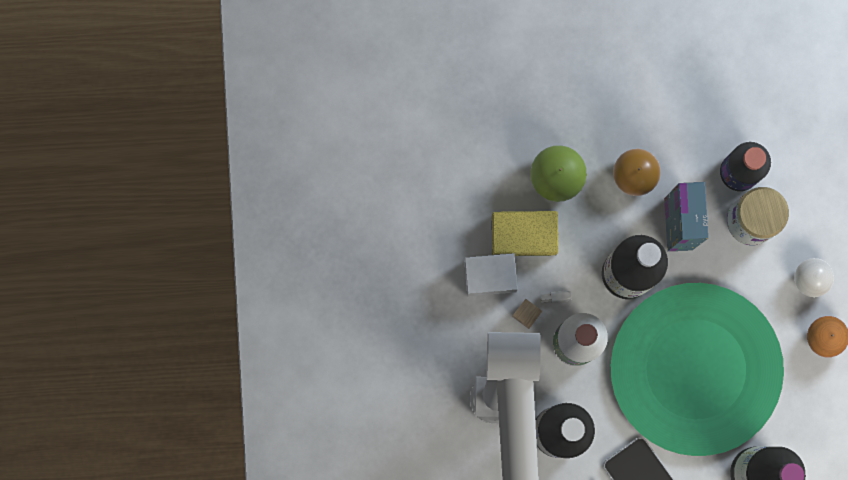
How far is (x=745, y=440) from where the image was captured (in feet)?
9.86

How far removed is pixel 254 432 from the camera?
3.02 metres

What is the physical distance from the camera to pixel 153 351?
384.8 cm

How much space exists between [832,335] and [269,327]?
2.672ft

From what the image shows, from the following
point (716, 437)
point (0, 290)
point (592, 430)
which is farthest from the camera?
point (0, 290)

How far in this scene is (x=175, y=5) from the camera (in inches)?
154.10

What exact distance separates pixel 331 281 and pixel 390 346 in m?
0.13

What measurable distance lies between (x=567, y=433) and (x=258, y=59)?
2.515ft

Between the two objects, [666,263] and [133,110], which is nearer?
[666,263]

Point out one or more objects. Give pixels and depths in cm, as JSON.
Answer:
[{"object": "can", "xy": [757, 216], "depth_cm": 294.3}]

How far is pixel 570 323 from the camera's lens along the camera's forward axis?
287.6 centimetres

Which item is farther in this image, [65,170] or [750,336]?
[65,170]

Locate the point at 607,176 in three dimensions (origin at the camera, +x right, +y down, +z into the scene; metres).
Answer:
(0.271, -0.094, 3.060)

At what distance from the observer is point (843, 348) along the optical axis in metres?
2.99

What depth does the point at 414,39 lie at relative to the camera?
3081 mm

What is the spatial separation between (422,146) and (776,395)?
63.2 centimetres

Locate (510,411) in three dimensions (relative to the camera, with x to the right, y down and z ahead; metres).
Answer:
(0.101, 0.199, 2.409)

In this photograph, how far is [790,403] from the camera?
3.03 metres
